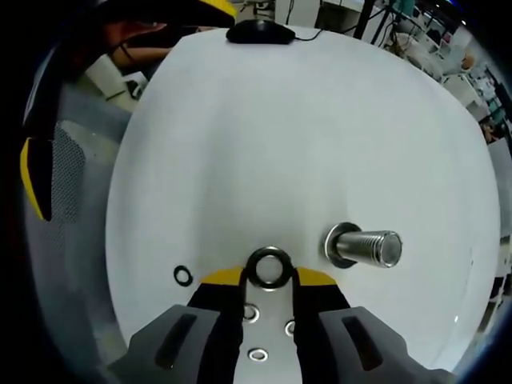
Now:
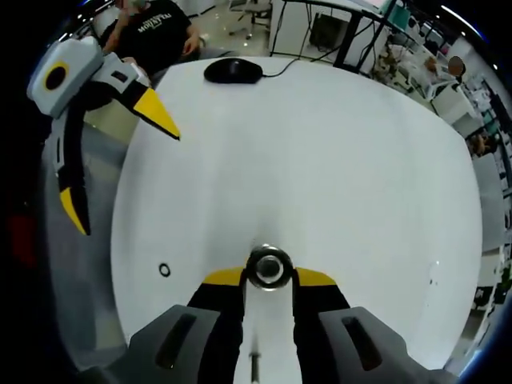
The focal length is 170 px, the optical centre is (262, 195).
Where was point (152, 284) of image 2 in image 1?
[163, 299]
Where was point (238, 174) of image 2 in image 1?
[289, 133]
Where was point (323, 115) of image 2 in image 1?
[368, 80]
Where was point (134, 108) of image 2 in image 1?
moved
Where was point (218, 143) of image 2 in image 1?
[256, 98]
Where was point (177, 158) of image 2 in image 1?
[198, 117]
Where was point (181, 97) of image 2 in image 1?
[198, 58]
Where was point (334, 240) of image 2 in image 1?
[407, 218]
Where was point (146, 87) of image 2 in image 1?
moved
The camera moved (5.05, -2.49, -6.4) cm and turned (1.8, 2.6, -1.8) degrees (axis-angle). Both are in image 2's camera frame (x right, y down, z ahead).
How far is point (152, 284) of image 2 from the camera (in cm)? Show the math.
Match in image 1: (163, 299)
Lens distortion: too large to triangulate
Depth ≈ 17.3 cm
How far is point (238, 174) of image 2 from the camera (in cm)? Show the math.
Match in image 1: (289, 133)
Lens distortion: small
Without the rotation = (289, 133) rotated by (-1.8, -2.6, 1.8) degrees = (283, 140)
Parallax in x = 283 − 238 = 45 px
Pixels from centre = 283 − 262 = 21 px
Depth = (focal length × move right − pixels from centre × move ahead) ÷ parallax = (170 × 5.05 − 21 × (-6.4)) ÷ 45 = (858.5 − (-134.4)) ÷ 45 = 992.9 ÷ 45 = 22.1 cm
